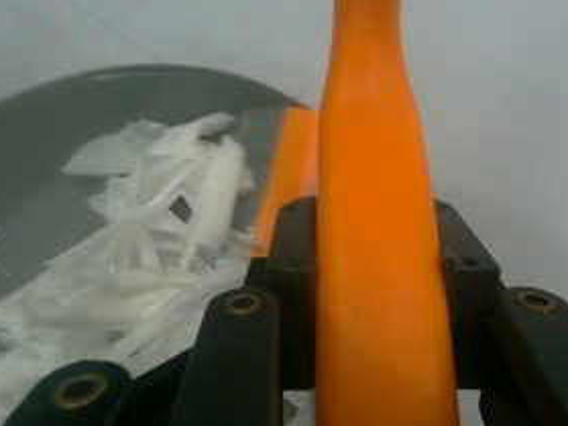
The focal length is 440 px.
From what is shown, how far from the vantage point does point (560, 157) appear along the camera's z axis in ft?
0.498

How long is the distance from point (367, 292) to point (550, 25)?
0.176 metres

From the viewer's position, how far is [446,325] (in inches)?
2.91

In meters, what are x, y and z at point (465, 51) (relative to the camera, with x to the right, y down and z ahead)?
(0.080, -0.071, 0.187)

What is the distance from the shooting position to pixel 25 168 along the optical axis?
203 mm

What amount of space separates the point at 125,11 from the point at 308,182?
180 millimetres

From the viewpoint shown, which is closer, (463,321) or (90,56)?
(463,321)

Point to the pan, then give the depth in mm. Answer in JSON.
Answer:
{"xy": [15, 125], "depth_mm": 199}

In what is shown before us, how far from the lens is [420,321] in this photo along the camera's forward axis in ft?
0.238

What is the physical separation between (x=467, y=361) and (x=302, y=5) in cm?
20.5

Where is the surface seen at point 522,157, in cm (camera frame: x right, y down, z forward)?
(8.8, -2.0, 15.6)

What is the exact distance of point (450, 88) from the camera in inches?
7.06

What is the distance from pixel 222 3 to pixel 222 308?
0.722 feet

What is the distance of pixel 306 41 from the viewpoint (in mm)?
215

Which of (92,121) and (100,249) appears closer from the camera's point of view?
(100,249)

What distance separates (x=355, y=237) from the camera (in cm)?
8.2

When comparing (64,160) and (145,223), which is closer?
(145,223)

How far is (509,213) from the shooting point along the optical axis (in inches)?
5.82

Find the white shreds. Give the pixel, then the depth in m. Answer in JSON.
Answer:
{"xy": [147, 229], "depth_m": 0.176}
